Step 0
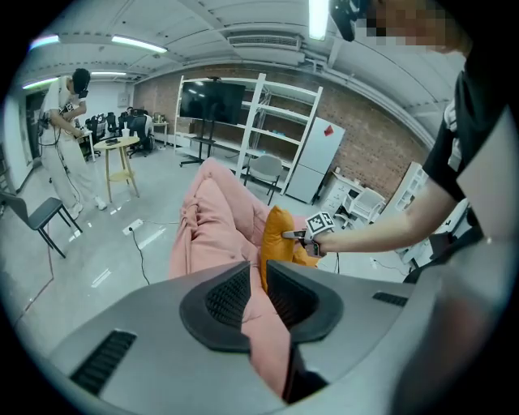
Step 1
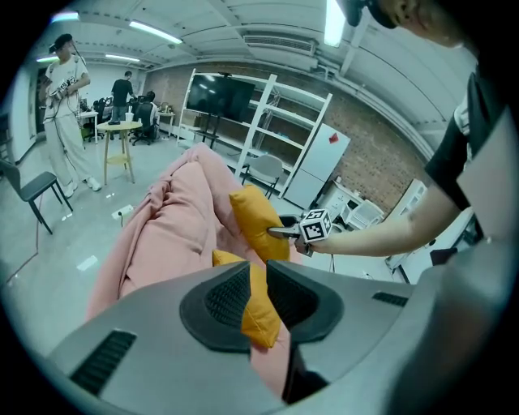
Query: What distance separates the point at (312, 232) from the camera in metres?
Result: 0.33 m.
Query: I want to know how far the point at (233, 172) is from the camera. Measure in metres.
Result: 2.50 m.
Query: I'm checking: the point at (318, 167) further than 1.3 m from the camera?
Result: Yes.
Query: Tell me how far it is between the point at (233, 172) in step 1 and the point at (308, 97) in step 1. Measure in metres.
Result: 1.95 m.
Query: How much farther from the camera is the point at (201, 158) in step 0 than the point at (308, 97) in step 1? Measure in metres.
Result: 1.01 m.
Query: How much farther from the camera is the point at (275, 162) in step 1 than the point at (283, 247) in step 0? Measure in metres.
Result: 0.93 m.
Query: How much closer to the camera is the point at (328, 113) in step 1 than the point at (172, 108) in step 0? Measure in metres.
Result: 0.79 m.
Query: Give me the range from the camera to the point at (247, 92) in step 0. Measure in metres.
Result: 2.08 m.
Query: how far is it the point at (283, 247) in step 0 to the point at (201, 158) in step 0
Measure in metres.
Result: 2.70 m.
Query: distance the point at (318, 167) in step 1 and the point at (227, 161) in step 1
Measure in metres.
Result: 1.77 m.
